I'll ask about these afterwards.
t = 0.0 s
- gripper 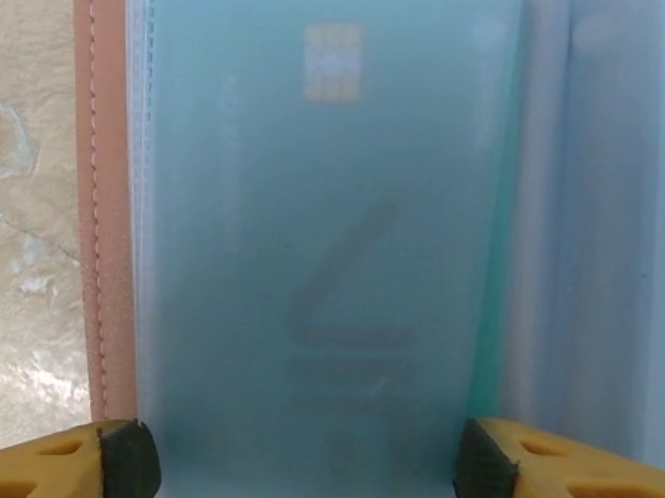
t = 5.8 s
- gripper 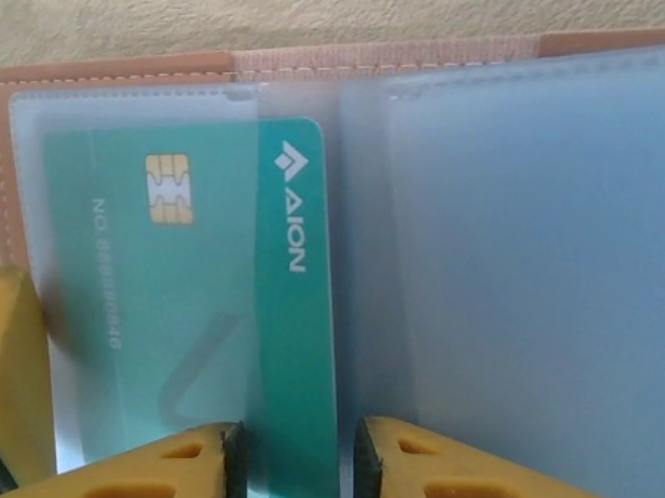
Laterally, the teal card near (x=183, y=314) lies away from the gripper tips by 2.0 centimetres to the left.
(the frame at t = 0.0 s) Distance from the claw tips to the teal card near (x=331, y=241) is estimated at 3.4 centimetres.
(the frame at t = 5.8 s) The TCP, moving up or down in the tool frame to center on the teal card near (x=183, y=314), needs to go 1.7 centimetres up.
